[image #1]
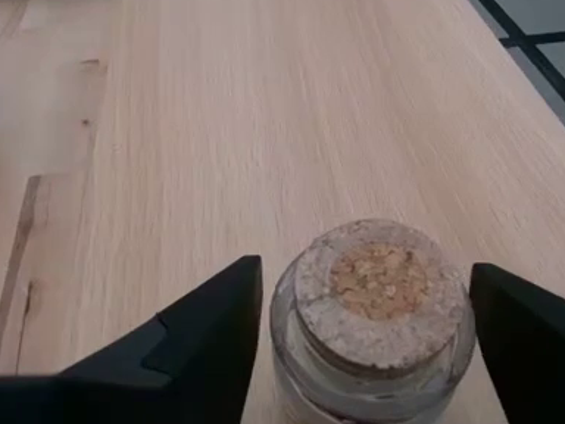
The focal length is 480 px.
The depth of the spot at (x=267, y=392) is 5.3 inches.
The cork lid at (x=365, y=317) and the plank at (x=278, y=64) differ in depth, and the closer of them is the cork lid.
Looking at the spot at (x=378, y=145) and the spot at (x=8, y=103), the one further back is the spot at (x=8, y=103).
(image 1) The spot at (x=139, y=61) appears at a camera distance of 9.4 inches.
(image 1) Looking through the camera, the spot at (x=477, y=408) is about 5.0 inches away.
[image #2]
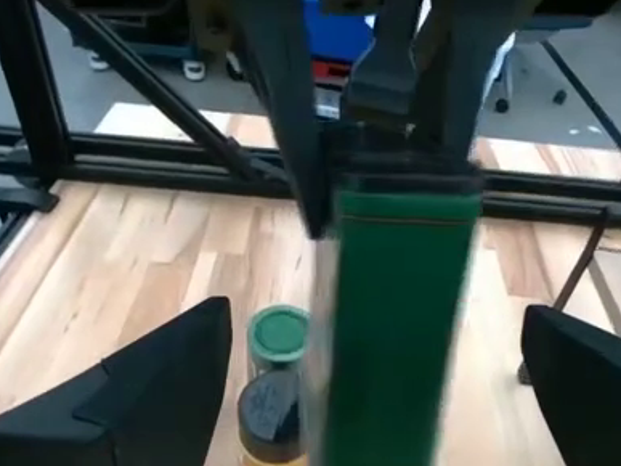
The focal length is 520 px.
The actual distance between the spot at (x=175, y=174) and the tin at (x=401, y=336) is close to 21.0 inches.
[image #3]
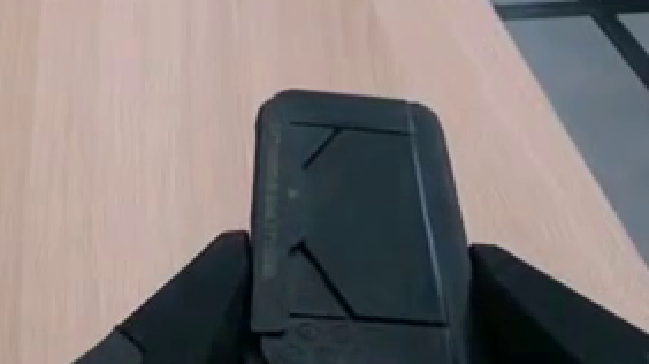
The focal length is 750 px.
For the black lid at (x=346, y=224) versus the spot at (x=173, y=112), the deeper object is the spot at (x=173, y=112).
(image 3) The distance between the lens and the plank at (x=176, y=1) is 11.2 inches.
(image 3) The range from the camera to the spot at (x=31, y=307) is 7.4 inches.
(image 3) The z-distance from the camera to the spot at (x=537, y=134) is 9.8 inches.
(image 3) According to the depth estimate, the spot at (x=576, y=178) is 9.3 inches from the camera.
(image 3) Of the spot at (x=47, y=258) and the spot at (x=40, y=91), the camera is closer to the spot at (x=47, y=258).
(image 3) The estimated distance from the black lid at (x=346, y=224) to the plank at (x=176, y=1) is 8.0 inches.
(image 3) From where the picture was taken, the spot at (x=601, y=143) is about 64.6 inches away.
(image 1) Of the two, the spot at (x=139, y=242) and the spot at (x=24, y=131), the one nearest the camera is the spot at (x=139, y=242).
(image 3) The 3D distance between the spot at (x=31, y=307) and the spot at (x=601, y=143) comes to 63.2 inches.
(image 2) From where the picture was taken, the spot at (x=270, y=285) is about 19.8 inches away.
